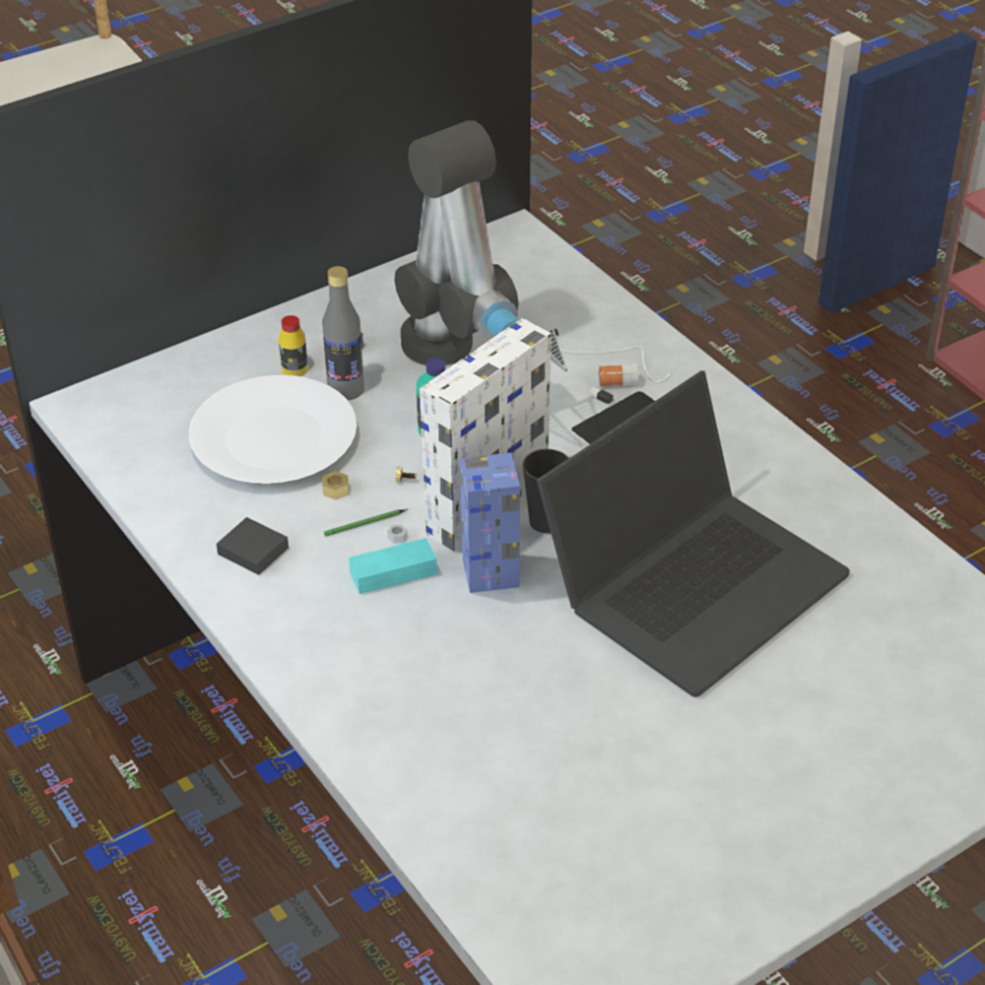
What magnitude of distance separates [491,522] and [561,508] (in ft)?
0.330

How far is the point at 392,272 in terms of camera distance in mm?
3282

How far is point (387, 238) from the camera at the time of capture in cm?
327.2

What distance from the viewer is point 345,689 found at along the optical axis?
8.396ft

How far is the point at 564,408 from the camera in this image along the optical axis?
300.4 centimetres

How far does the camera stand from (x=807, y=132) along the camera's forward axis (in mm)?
4879

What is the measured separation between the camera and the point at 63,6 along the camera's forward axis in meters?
5.406

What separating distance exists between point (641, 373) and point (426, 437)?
549mm

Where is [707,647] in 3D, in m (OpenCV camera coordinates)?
(0.298, 0.215, 2.598)

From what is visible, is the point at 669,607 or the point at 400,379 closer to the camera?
the point at 669,607

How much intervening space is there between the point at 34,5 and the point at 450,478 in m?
3.325

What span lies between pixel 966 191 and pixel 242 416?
170.9 cm

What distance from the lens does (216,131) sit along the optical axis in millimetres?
2933

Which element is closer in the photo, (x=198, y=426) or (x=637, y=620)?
(x=637, y=620)

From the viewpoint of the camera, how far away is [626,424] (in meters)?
2.652

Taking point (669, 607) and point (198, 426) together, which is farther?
point (198, 426)

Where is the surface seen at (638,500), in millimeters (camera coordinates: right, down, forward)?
(210, 12, 2698)
